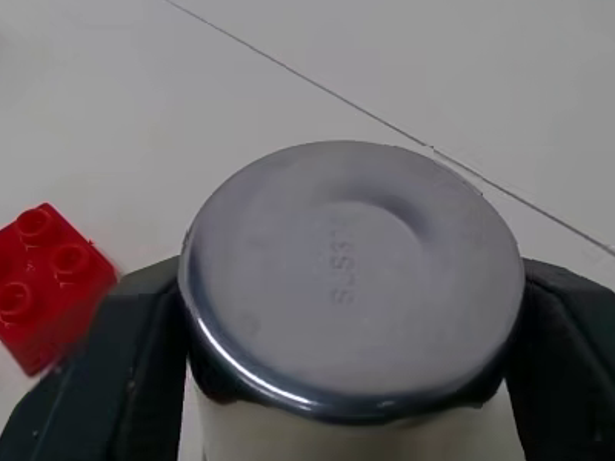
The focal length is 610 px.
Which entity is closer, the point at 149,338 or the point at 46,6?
the point at 149,338

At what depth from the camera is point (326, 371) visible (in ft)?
0.233

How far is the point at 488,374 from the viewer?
0.241 feet

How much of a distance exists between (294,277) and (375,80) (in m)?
0.173

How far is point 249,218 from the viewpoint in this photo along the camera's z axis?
0.280ft

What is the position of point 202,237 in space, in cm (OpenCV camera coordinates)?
(-1.5, 0.1, 8.3)

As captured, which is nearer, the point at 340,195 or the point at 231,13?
the point at 340,195

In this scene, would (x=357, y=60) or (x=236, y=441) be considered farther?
(x=357, y=60)

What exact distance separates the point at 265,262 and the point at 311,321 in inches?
0.42

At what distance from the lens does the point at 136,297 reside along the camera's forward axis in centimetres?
8.0

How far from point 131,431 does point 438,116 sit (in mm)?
188

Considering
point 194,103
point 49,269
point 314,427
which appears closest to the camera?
point 314,427

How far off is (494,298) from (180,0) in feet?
0.757

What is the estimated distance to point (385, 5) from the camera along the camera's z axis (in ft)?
0.890

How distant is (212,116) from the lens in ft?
0.720

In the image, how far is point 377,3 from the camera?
0.272 metres

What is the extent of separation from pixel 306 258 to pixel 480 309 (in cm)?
2.3

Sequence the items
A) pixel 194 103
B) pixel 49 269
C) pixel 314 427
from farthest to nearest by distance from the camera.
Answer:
pixel 194 103 > pixel 49 269 > pixel 314 427

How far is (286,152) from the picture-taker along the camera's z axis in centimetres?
9.5

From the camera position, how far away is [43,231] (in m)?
0.154

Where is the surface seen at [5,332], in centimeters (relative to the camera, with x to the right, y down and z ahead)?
(-7.1, 2.4, 14.0)

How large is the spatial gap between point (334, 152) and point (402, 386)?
4.0cm

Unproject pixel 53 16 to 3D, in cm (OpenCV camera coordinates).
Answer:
(-10.9, -9.2, 25.1)
